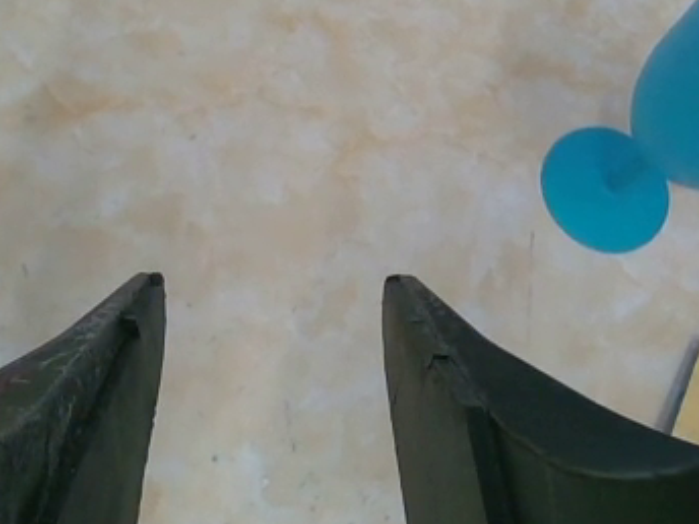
### Compute the depth of point (x=458, y=439) in camera coordinates. I need it in metres.
0.092

### Less than 0.3 meters from the camera: is that where point (x=624, y=295) is? Return a boolean.
false

### In this picture, how far from the camera is point (x=3, y=258), in metres?
0.389

### Depth to point (x=214, y=63), please. I need it in metres.
0.433

